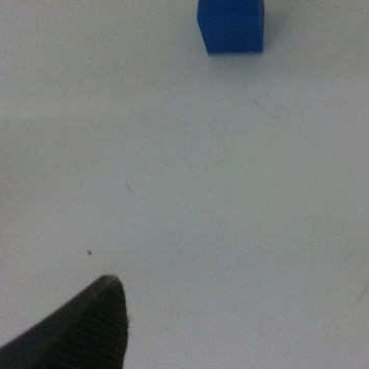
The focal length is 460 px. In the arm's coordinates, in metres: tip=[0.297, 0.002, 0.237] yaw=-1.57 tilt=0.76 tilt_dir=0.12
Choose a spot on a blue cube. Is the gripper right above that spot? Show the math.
Blue cube: pixel (232, 24)
Where the gripper would land: (284, 360)
Gap right in the picture ≈ -0.033 m
Gap up in the picture ≈ 0.250 m
Picture right, in the arm's axes = (cos(yaw), sin(yaw)) = (cos(-1.57), sin(-1.57)) = (0.001, -1.000)
Picture up, in the arm's axes = (-sin(yaw), cos(yaw)) = (1.000, 0.001)
Move = gap right × picture right + gap up × picture up = -0.033 × (0.001, -1.000) + 0.250 × (1.000, 0.001) = (0.250, 0.033) m
Goal = tip + move = (0.297, 0.002) + (0.250, 0.033) = (0.547, 0.035) m
Distance to move = √(0.250² + 0.033²) = 0.252 m
Lined up (within 0.02 m)? 0.252 ≥ 0.02, so no
